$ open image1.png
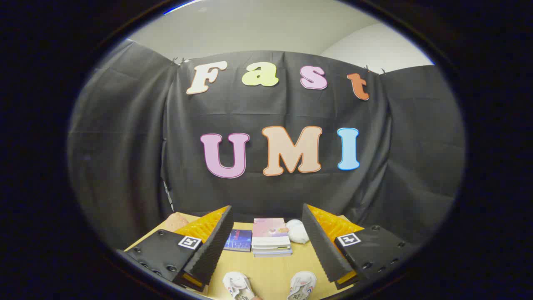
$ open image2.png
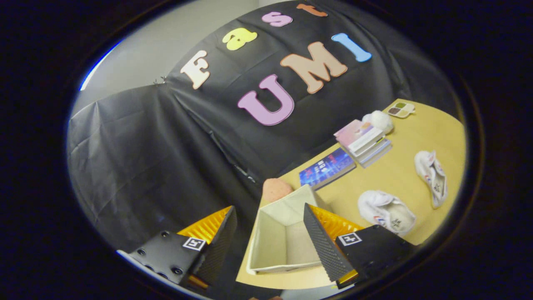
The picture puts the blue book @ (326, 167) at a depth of 0.568 m.
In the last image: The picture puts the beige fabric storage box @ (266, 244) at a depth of 0.325 m.
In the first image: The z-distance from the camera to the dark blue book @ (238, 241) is 0.492 m.
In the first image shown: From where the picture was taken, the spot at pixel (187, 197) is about 0.787 m away.
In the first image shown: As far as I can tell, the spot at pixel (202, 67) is 0.723 m from the camera.
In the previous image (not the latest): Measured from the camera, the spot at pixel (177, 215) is 0.533 m away.
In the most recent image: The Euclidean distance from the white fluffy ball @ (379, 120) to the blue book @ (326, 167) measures 0.358 m.
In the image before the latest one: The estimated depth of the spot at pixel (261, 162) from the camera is 0.796 m.
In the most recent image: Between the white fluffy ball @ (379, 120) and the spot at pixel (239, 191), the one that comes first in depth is the white fluffy ball @ (379, 120).
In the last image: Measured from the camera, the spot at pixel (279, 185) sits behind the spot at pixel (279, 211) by 0.200 m.
